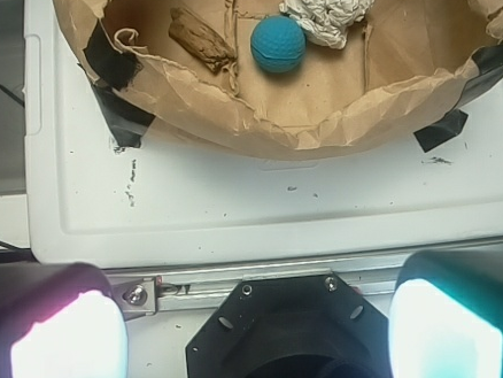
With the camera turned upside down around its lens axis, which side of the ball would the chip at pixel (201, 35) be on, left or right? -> right
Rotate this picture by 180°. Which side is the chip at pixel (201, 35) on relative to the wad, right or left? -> right
